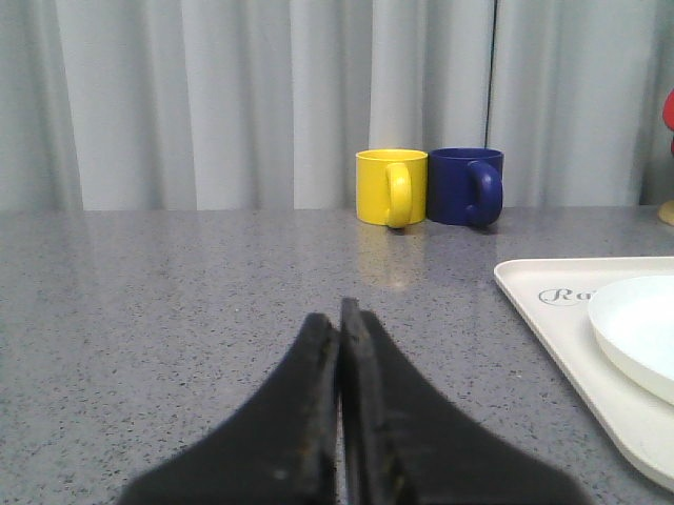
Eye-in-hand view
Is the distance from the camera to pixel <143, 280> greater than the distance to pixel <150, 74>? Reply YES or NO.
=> NO.
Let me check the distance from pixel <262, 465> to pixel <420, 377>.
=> 0.035 meters.
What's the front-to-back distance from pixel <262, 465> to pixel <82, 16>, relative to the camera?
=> 0.586 meters.
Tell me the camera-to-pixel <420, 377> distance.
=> 0.088 meters.
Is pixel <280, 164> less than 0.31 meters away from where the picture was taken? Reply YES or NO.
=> NO.
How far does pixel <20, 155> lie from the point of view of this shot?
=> 0.709 meters.
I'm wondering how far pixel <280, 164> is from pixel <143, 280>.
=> 0.293 meters.
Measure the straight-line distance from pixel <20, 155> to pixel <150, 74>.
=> 0.211 meters.
